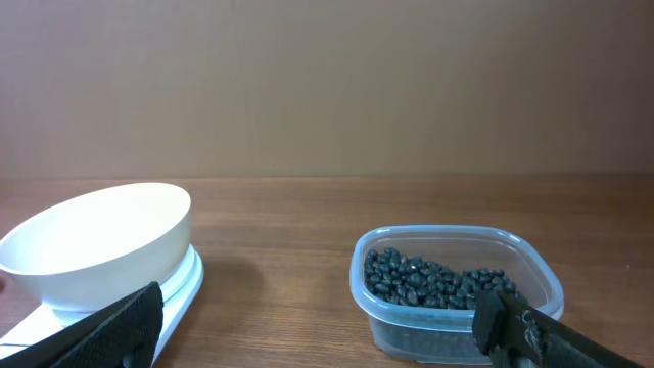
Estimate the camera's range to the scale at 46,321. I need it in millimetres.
315 millimeters
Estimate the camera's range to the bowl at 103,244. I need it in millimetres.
368 millimeters
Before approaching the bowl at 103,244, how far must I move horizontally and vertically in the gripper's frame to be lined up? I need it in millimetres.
248 millimeters left, 144 millimeters down
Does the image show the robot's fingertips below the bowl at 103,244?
Yes
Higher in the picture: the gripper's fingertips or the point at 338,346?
The gripper's fingertips
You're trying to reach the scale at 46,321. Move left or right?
Left
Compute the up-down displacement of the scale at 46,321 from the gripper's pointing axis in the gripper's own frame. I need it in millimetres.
181 millimeters down
